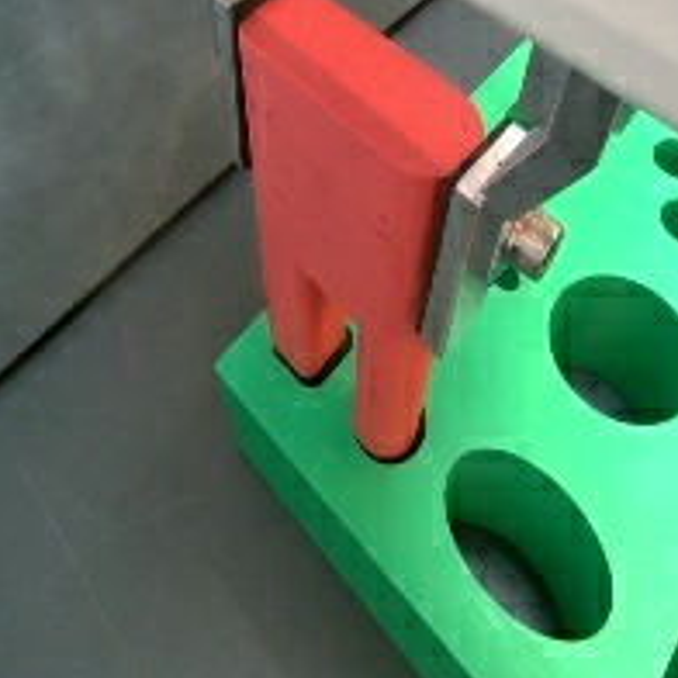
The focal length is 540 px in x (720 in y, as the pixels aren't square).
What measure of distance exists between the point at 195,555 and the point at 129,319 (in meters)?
0.11

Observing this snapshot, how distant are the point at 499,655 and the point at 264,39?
143 mm

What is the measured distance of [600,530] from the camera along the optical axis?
0.18 metres

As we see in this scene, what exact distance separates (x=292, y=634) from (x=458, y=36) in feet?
1.14

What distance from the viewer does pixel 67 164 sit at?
286mm

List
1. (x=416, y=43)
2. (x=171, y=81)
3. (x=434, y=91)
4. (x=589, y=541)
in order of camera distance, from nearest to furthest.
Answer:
(x=434, y=91), (x=589, y=541), (x=171, y=81), (x=416, y=43)

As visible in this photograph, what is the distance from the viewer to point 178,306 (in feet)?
0.95

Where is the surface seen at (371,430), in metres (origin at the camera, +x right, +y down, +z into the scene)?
(0.011, 0.023, 0.180)

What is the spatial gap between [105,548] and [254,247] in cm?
14.3

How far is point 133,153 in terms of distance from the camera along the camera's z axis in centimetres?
30.5

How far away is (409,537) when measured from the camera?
0.580 feet

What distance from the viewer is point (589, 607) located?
0.609 feet

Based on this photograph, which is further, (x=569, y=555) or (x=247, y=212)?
(x=247, y=212)

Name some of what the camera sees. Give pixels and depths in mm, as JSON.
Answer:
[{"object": "green board", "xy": [569, 627], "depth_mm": 205}]

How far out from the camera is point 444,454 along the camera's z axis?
0.19 meters

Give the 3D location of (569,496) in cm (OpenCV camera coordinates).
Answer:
(7.5, 3.9, 18.2)

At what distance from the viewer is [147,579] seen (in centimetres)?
22.4

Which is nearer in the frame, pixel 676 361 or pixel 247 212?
pixel 676 361
